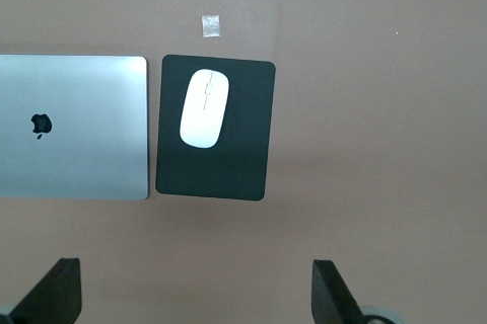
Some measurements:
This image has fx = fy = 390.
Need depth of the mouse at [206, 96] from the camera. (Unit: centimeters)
57.0 centimeters.
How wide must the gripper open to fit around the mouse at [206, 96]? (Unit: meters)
0.059 meters.
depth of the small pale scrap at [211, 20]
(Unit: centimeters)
55.7 centimeters.
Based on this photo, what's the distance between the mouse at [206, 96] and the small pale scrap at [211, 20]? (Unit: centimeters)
10.8 centimeters.
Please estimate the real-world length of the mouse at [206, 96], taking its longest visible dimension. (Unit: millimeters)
116 millimeters.
